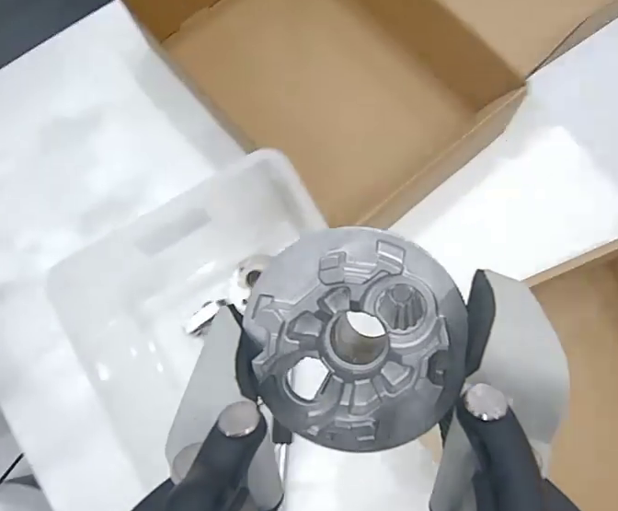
**Is the distance from the camera to the grey metal disc near (351, 338) greater than the distance to the spot at pixel (383, 9)?**
no

**How distant is the grey metal disc near (351, 338) from the spot at pixel (209, 509)? Answer in centimeters. A rough figure will do.**
around 5 cm

**What distance is the spot at pixel (470, 42) from the camera at? Answer in centimeters. A rough figure will do.**
around 39 cm

